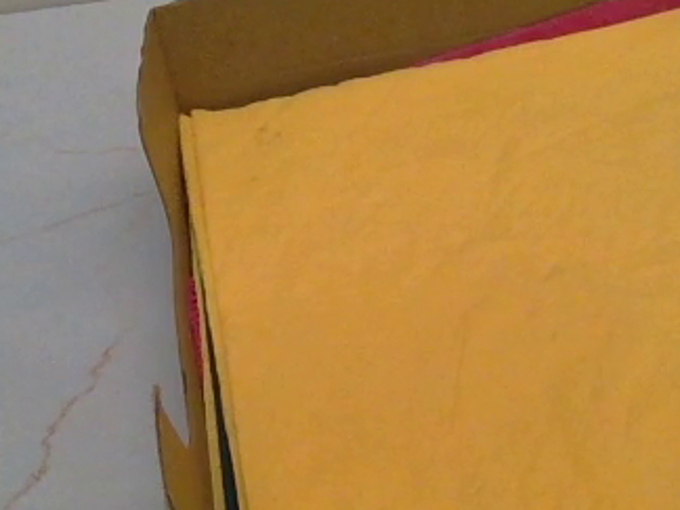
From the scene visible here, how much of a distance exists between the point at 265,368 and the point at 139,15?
237mm

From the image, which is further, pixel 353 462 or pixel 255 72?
pixel 255 72

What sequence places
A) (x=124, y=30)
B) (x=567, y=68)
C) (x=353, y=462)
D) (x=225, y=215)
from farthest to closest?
(x=124, y=30) → (x=567, y=68) → (x=225, y=215) → (x=353, y=462)

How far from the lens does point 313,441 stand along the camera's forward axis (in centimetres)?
17.3

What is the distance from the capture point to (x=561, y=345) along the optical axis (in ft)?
0.609

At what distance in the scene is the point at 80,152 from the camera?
0.301m

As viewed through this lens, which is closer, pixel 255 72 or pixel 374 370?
pixel 374 370

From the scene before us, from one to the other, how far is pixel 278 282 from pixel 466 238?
5.0cm

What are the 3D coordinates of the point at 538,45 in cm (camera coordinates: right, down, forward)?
(6.4, -6.7, 27.3)

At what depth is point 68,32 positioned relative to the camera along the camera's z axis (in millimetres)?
371

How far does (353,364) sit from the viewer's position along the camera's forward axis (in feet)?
0.617

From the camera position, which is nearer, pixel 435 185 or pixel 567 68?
pixel 435 185

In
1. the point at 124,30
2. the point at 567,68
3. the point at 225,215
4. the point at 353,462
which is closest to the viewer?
the point at 353,462

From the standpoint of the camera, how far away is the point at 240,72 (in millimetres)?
264

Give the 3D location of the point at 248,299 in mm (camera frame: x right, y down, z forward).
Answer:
(-23, 11, 207)

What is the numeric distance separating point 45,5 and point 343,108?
0.793 ft

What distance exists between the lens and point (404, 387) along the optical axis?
0.181m

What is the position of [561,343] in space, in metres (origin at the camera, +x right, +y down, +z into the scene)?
(0.050, 0.020, 0.186)

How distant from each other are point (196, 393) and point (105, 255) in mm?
87

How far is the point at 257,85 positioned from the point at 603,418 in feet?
0.506

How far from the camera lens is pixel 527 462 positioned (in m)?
0.164

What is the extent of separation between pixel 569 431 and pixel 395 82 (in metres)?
0.137

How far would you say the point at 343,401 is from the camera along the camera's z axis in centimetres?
18.0
